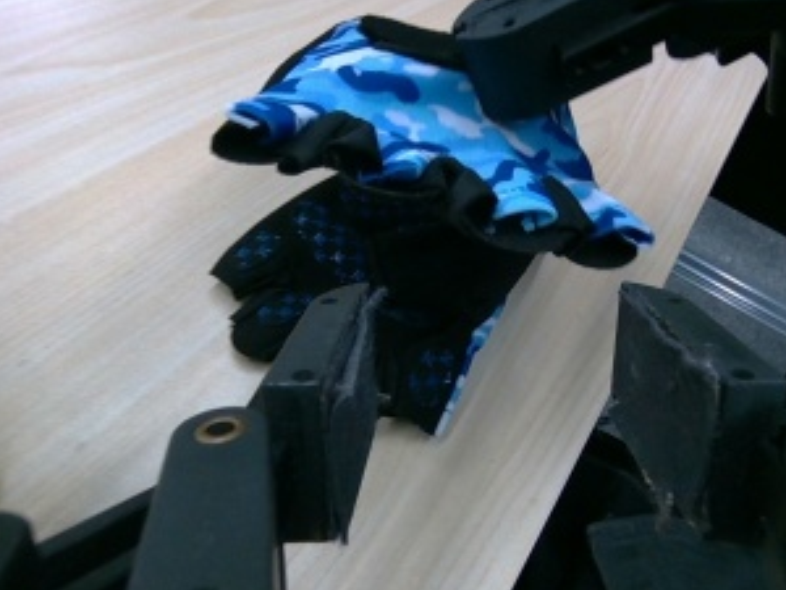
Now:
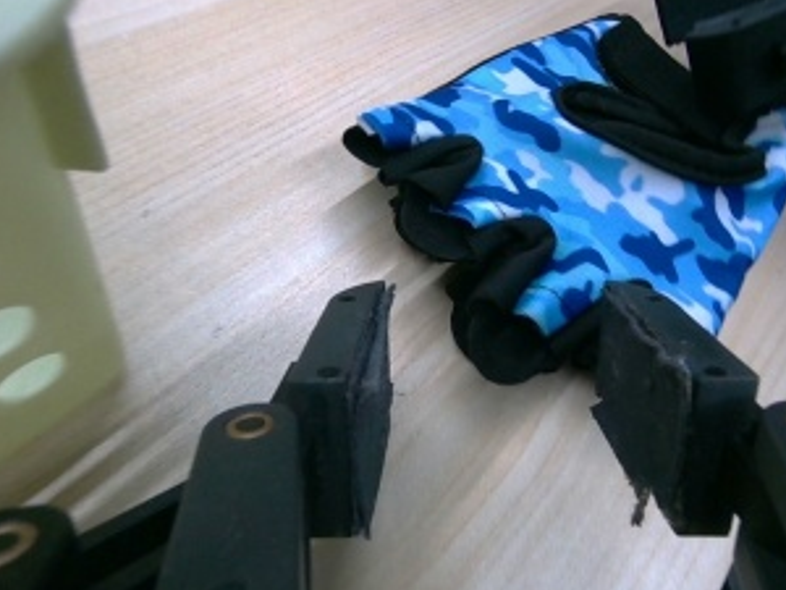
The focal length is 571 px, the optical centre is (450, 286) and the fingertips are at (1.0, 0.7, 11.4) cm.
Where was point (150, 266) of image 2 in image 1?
[25, 403]
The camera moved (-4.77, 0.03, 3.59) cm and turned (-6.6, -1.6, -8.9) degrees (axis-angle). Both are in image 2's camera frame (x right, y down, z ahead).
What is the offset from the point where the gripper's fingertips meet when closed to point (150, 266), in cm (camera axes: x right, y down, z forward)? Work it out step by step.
In image 1: (25, 403)
Lens distortion: small
Without the rotation = (25, 403) rotated by (6.6, 1.6, 8.9) degrees = (46, 271)
Parallax in x = 46 - 150 = -104 px
Pixels from centre = 46 - 450 = -404 px
Depth = (focal length * move right - pixels from centre * move ahead) / parallax = (571 * (-4.77) - (-404) * 3.59) / (-104) = (-2723.67 - (-1450.36)) / (-104) = -1273.31 / (-104) = 12.2 cm
Right of the camera = (x - centre x) * depth / focal length = (150 - 450) * 12.2 / 571 = -6.4 cm
Down from the camera = (y - centre y) * depth / focal length = (266 - 286) * 12.2 / 571 = -0.4 cm
Offset = (right, down, depth) - fingertips = (-6.4, -0.4, 12.2) - (1.0, 0.7, 11.4) = (-7.4, -1.1, 0.8) cm
Between the fingers? no
